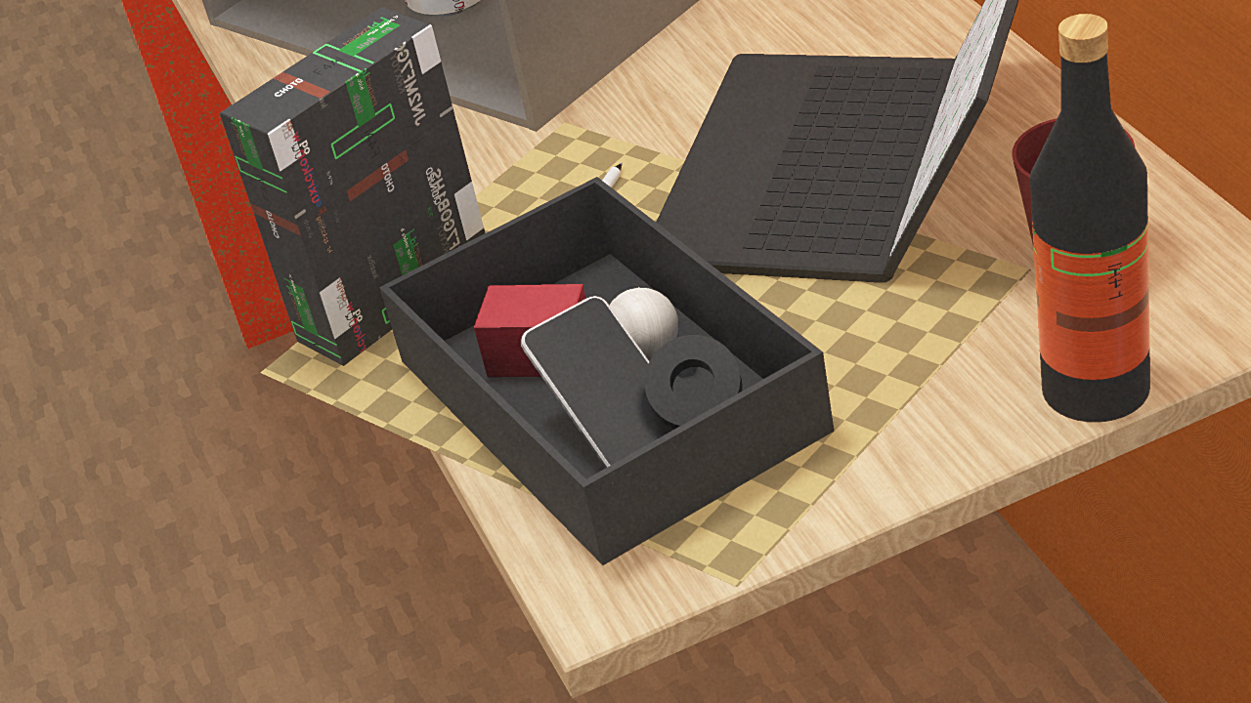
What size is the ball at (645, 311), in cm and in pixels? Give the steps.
True size: about 4.8 cm
Opposite edges: (630, 290), (667, 342)
Size in pixels = sqrt((667 - 630)^2 + (342 - 290)^2) = 64 px
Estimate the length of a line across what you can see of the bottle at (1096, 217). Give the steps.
True size: about 7.5 cm
Opposite edges: (1032, 220), (1147, 216)
Size in pixels = sqrt((1147 - 1032)^2 + (220 - 216)^2) = 115 px
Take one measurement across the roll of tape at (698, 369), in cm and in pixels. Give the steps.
True size: about 6.7 cm
Opposite edges: (648, 398), (730, 352)
Size in pixels = sqrt((730 - 648)^2 + (398 - 352)^2) = 94 px
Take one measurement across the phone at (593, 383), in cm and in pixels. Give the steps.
True size: about 7.2 cm
Opposite edges: (563, 405), (641, 351)
Size in pixels = sqrt((641 - 563)^2 + (405 - 351)^2) = 95 px
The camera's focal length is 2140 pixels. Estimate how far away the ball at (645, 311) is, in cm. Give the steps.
Distance from the camera = focal length * true size / size in pixels = 2140 * 4.8 / 64 = 160.5 cm
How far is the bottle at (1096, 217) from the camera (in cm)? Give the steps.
Distance from the camera = focal length * true size / size in pixels = 2140 * 7.5 / 115 = 139.6 cm
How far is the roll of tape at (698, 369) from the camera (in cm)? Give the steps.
Distance from the camera = focal length * true size / size in pixels = 2140 * 6.7 / 94 = 152.5 cm
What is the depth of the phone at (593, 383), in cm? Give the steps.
Distance from the camera = focal length * true size / size in pixels = 2140 * 7.2 / 95 = 162.2 cm
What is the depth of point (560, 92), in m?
1.919
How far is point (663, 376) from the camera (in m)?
1.528
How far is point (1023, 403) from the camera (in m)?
1.531
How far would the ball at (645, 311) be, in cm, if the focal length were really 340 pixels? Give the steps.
Distance from the camera = focal length * true size / size in pixels = 340 * 4.8 / 64 = 25.5 cm
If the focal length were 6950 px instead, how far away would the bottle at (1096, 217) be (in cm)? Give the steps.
Distance from the camera = focal length * true size / size in pixels = 6950 * 7.5 / 115 = 453.3 cm
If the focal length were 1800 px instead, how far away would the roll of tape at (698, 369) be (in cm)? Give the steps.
Distance from the camera = focal length * true size / size in pixels = 1800 * 6.7 / 94 = 128.3 cm
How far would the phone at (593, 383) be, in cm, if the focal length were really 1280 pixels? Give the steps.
Distance from the camera = focal length * true size / size in pixels = 1280 * 7.2 / 95 = 97.0 cm
